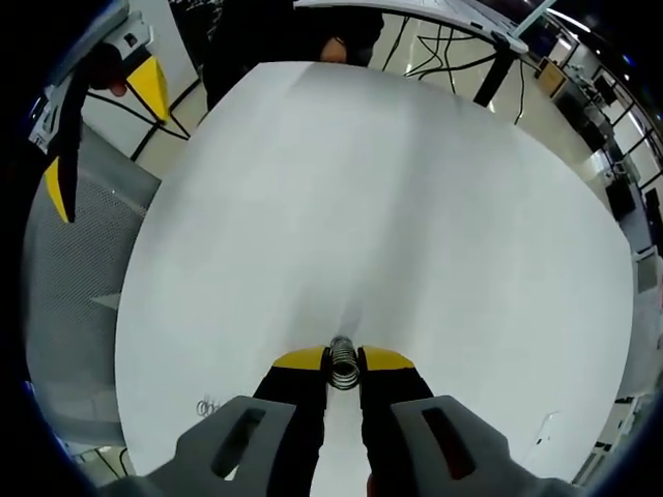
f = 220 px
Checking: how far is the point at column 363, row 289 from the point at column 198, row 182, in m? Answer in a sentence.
Going straight from the point at column 363, row 289 to the point at column 198, row 182 covers 0.202 m.

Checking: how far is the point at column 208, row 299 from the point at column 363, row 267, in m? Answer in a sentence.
Going straight from the point at column 208, row 299 to the point at column 363, row 267 covers 0.136 m.

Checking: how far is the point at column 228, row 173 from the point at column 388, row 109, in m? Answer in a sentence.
Going straight from the point at column 228, row 173 to the point at column 388, row 109 covers 0.202 m.

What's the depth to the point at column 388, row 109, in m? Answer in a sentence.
Along the camera's viewing axis, the point at column 388, row 109 is 0.224 m out.

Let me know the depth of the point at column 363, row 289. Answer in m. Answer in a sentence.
Relative to the camera, the point at column 363, row 289 sits at a depth of 0.169 m.

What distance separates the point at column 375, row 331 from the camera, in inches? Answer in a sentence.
Measured from the camera, the point at column 375, row 331 is 6.3 in away.

